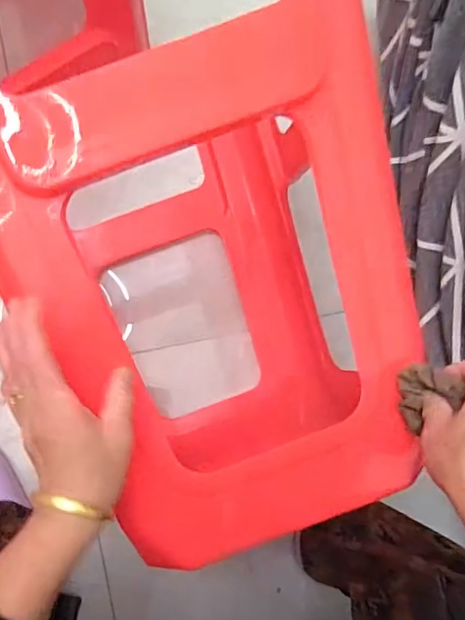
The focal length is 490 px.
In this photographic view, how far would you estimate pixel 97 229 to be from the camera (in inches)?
29.04

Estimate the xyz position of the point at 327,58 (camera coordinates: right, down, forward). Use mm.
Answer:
(63, -179, 415)

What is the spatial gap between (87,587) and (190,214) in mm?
577

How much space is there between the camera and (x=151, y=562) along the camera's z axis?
407 mm

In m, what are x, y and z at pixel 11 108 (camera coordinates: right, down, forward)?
(-0.157, -0.137, 0.348)

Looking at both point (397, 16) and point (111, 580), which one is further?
point (397, 16)

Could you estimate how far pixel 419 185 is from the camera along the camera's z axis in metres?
0.71

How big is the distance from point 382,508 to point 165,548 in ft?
0.96

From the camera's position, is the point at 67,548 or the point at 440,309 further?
the point at 440,309

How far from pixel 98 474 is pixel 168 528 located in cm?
13.9

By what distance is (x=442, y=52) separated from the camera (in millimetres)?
642

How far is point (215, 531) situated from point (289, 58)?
378 mm

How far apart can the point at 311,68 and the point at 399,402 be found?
27.0cm

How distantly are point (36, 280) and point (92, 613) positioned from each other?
20.83 inches

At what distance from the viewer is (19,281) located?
37.8 cm

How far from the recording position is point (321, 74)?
1.355 feet

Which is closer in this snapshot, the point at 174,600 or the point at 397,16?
the point at 174,600

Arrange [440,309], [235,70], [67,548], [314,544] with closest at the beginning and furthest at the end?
[67,548]
[235,70]
[314,544]
[440,309]

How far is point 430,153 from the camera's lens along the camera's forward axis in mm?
682

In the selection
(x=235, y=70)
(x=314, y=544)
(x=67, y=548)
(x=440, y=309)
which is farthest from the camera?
(x=440, y=309)

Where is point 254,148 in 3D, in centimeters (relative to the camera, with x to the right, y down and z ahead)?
(2.1, -22.0, 75.9)

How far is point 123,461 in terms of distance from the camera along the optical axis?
12.27 inches

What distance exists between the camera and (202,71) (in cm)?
39.4
